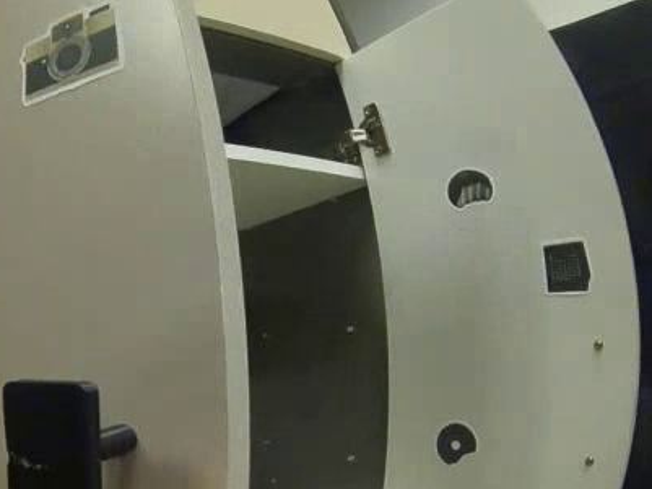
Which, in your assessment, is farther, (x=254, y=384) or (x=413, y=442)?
(x=254, y=384)

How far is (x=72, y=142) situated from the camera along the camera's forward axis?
6.45 inches

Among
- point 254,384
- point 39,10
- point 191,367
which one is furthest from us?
point 254,384

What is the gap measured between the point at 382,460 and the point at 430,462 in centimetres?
7.1

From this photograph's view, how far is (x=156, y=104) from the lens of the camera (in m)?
0.16

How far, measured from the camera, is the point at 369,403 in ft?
1.81

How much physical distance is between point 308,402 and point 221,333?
0.52 meters

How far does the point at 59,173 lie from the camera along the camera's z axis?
16.3cm

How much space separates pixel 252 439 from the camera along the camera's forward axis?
69.5 centimetres

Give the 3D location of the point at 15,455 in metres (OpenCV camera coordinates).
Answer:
(-0.069, 0.058, 0.096)

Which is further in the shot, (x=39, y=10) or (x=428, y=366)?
(x=428, y=366)

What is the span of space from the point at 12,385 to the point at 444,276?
1.418 feet

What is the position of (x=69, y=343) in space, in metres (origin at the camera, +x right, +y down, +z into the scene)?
(-0.082, 0.037, 0.150)

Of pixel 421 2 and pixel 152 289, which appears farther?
pixel 421 2

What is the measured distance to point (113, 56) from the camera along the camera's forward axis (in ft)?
0.55

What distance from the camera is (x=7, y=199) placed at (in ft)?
0.55

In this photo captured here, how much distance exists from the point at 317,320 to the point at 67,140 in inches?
19.39

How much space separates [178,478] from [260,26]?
492mm

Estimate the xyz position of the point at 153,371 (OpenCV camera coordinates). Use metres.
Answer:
(-0.050, 0.043, 0.143)

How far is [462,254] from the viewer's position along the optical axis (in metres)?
0.47

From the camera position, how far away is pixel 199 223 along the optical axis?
149 millimetres

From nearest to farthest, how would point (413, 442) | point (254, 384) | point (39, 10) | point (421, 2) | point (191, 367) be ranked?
1. point (191, 367)
2. point (39, 10)
3. point (413, 442)
4. point (254, 384)
5. point (421, 2)

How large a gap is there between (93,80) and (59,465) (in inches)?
5.78
